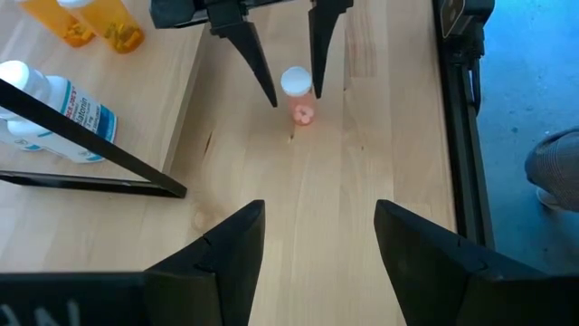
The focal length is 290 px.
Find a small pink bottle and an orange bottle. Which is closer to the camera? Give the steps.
Small pink bottle: pixel (296, 77), depth ≈ 24.7 cm
Orange bottle: pixel (73, 36), depth ≈ 31.1 cm
Comparison: 24.7 < 31.1
Answer: small pink bottle
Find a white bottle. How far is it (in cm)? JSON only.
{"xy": [52, 90], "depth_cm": 21.0}
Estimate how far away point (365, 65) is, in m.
0.316
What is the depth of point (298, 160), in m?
0.285
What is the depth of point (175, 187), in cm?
26.8
